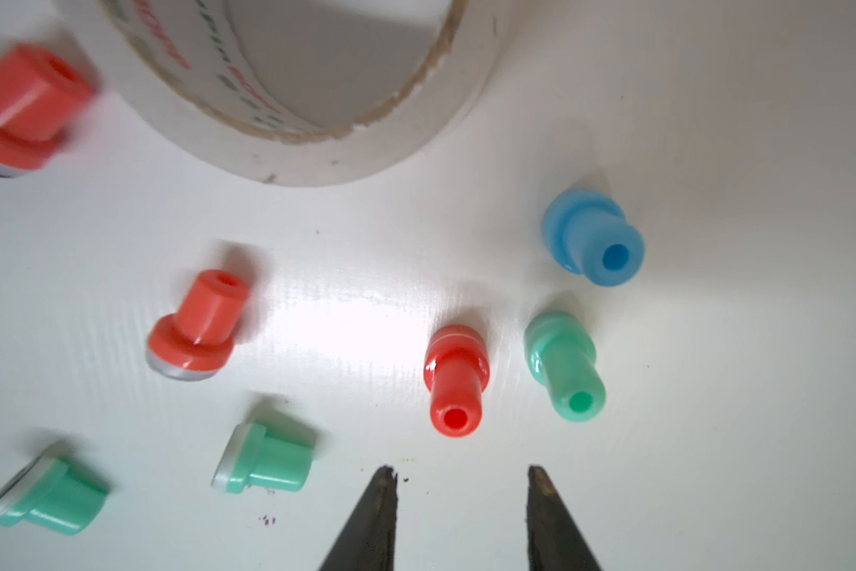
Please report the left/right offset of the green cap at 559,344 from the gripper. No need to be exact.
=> right 4cm
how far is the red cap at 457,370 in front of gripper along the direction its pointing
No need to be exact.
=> 4cm
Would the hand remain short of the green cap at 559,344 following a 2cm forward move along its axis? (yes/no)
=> yes
